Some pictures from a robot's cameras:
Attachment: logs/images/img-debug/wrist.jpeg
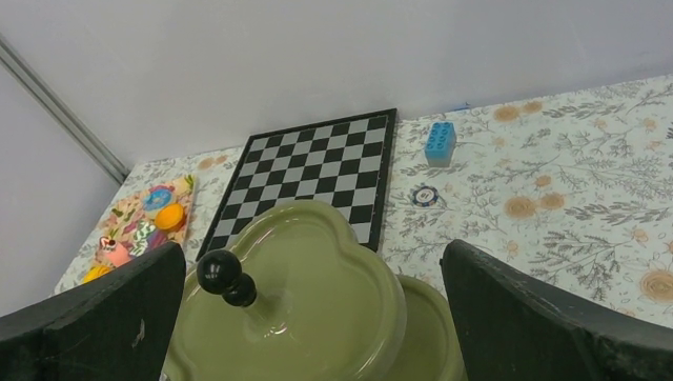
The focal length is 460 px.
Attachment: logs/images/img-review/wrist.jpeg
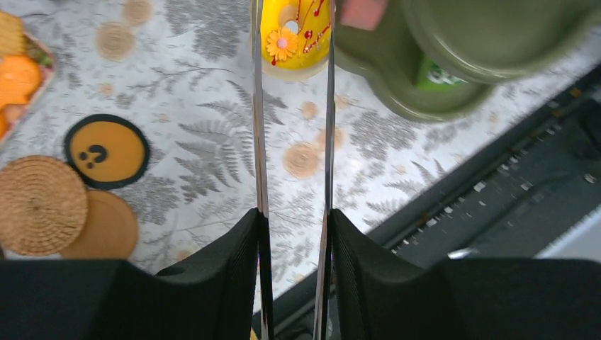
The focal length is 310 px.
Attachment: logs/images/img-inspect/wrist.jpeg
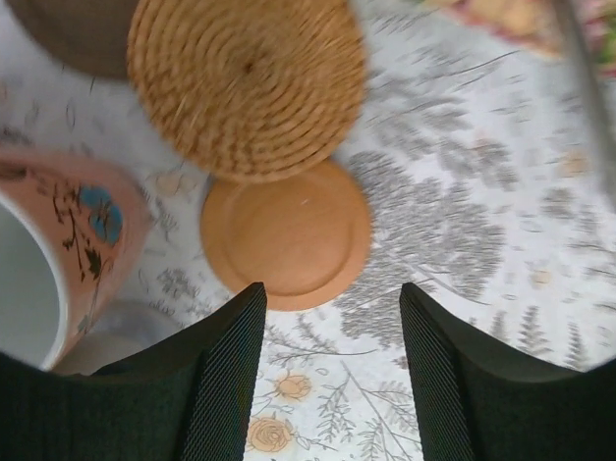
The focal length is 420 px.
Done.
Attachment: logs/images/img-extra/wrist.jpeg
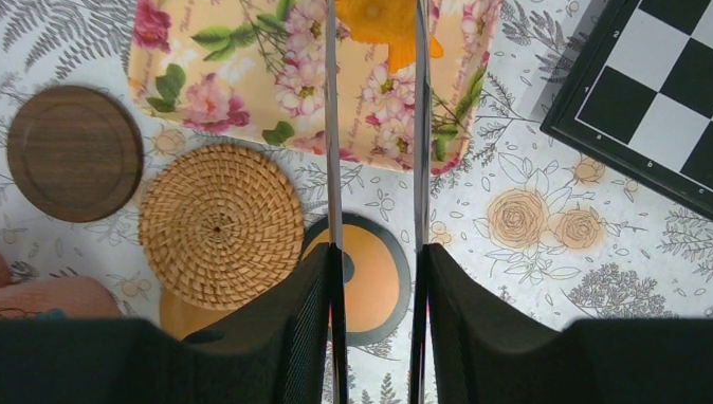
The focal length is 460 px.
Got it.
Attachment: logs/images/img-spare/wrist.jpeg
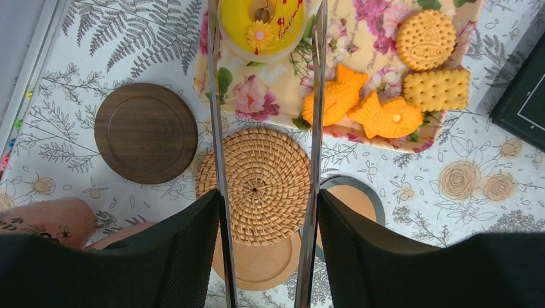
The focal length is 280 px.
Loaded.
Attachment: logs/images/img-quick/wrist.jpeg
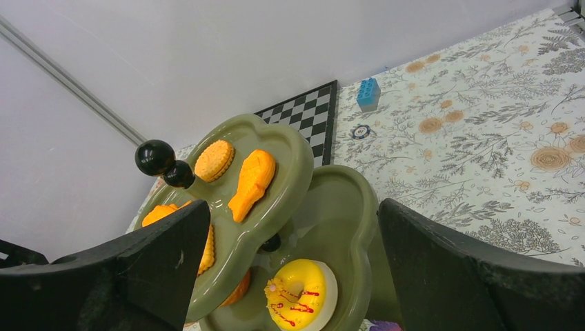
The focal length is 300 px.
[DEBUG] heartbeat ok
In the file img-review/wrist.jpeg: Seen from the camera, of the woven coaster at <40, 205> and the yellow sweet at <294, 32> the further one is the woven coaster.
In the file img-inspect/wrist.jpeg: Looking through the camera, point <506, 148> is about 22 cm away.
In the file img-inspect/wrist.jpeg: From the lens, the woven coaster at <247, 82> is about 20 cm away.
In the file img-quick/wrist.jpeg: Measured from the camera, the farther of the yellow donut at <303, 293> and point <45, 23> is point <45, 23>.
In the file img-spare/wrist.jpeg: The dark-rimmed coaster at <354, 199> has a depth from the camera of 26 cm.
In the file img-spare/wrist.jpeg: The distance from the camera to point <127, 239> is 8 cm.
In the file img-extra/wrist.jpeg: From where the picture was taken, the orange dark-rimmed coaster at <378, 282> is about 31 cm away.
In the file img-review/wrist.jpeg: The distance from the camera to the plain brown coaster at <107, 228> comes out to 33 cm.
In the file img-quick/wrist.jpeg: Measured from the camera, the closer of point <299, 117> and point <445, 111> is point <445, 111>.
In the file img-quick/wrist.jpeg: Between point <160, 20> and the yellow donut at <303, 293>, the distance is 73 cm.
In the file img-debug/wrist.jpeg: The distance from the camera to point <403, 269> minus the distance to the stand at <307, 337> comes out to 31 cm.
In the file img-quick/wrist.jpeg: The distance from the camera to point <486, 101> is 50 cm.
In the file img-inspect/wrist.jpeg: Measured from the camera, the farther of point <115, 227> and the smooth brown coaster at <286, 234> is the smooth brown coaster at <286, 234>.
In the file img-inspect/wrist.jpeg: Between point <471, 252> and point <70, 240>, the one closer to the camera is point <70, 240>.
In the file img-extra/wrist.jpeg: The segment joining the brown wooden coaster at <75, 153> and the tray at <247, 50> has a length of 13 cm.
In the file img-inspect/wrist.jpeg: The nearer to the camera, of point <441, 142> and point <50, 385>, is point <50, 385>.
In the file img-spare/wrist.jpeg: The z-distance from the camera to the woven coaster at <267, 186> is 25 cm.
